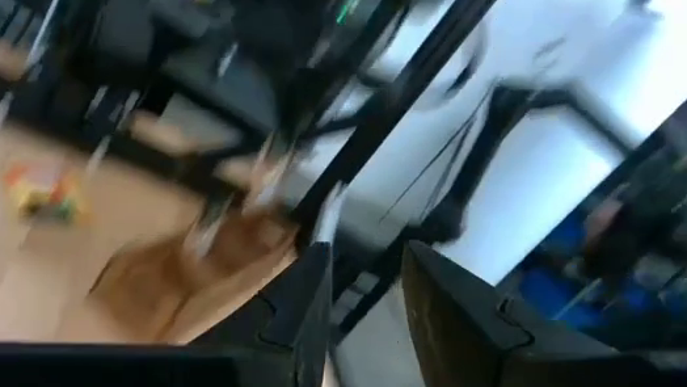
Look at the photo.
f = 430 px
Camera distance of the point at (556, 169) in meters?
3.279 meters

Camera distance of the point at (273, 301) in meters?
0.070 meters

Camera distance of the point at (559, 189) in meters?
3.351 meters

